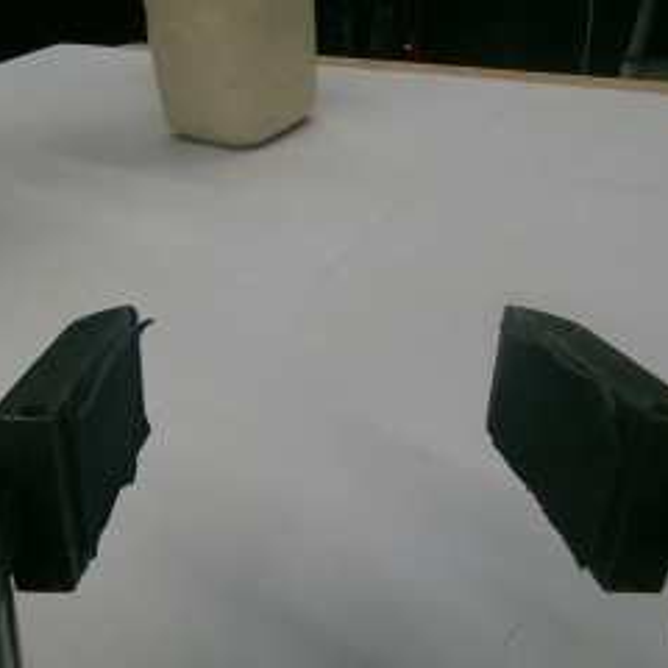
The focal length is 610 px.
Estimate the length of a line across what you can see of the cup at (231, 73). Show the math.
True size ≈ 9.5 cm
Endpoints: (157, 73), (315, 73)
Size in pixels = 315 - 157 = 158 px
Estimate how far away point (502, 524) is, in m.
0.148
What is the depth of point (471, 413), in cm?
17.8
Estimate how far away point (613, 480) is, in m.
0.073
